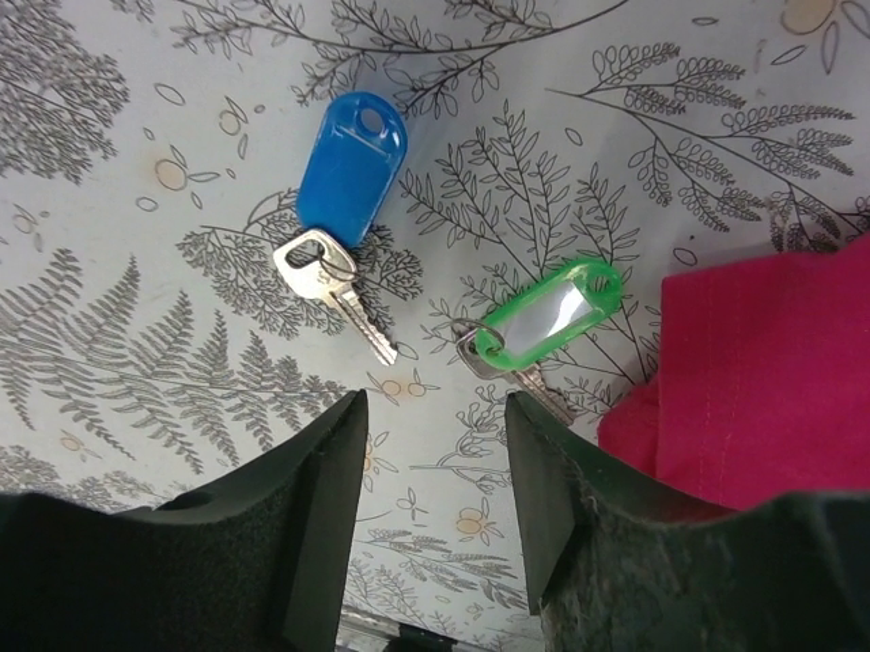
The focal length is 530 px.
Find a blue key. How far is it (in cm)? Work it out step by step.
Pixel: (360, 146)
Edge pixels: (315, 149), (389, 186)
Apparent size = √((389 - 315)² + (186 - 149)²) = 83 px
Actual size ≈ 2.1 cm
Depth = focal length × actual size / apparent size = 530 × 2.1 / 83 = 13.4 cm
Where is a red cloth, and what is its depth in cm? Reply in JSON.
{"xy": [753, 413], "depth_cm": 14.4}
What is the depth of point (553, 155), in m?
0.137
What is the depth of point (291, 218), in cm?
15.5
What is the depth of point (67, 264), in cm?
17.3
